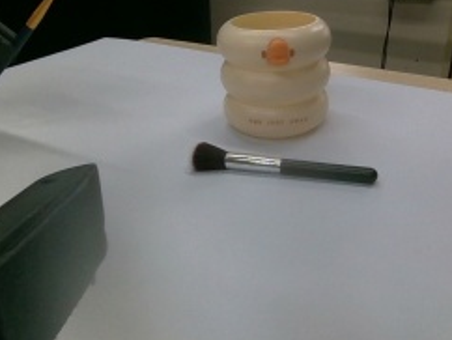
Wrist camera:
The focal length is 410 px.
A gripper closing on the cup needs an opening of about 98 millimetres.
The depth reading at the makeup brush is 320 millimetres.
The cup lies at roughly 337 millimetres from the camera.
